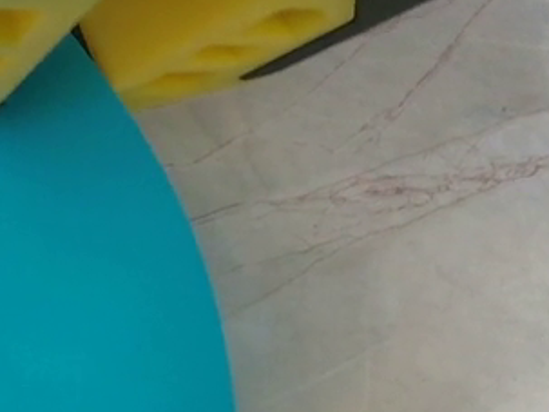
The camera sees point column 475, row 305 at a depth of 12.8 cm.
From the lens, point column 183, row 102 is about 13.4 cm away.
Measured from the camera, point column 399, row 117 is 13.3 cm away.
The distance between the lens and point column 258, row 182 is 13.2 cm.
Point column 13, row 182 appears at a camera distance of 11.4 cm.
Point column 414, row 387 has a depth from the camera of 12.7 cm.
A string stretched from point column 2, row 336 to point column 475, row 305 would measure 8.2 cm.
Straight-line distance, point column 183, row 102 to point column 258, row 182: 2.1 cm.
